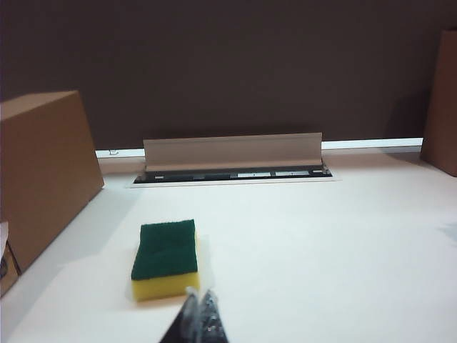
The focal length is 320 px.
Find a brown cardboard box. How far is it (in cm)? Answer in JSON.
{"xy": [51, 176], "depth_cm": 45.2}
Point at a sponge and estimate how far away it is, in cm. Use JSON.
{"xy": [166, 268], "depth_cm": 34.6}
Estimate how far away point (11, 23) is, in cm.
61.8
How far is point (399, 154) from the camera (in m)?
0.678
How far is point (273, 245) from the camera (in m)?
0.420
